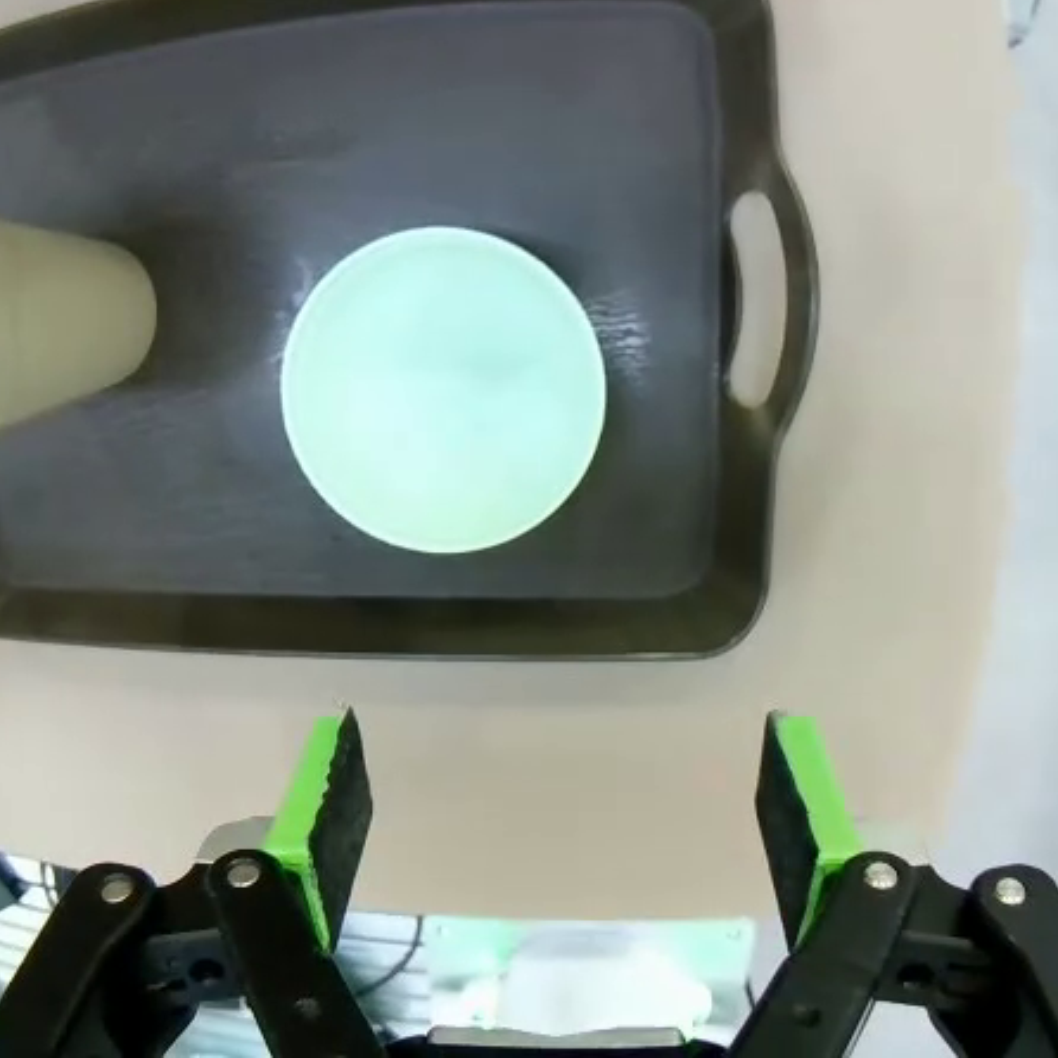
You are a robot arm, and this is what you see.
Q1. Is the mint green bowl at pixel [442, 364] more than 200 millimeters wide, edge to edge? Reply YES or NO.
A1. NO

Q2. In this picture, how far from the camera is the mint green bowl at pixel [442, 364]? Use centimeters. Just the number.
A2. 30.5

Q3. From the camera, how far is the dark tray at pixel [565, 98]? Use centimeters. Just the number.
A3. 31.6

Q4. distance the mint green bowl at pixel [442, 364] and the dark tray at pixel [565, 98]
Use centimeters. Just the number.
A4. 12.0

